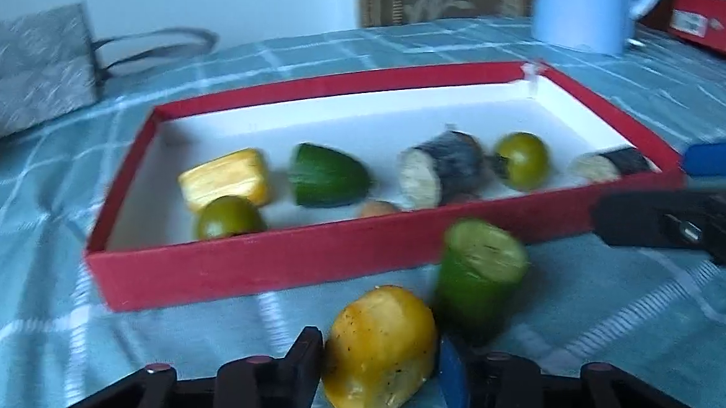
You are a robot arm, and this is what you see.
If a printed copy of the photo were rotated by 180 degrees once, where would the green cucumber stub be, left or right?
left
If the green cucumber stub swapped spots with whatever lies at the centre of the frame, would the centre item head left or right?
right
